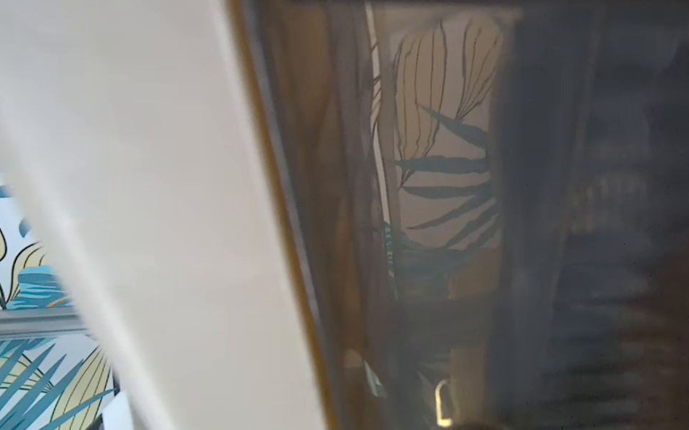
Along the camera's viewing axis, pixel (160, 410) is 75 mm out.
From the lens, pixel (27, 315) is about 893 mm away.
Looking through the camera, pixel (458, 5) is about 47 mm away.
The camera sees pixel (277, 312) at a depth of 65 mm.
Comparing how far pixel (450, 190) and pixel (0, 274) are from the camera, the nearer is pixel (450, 190).
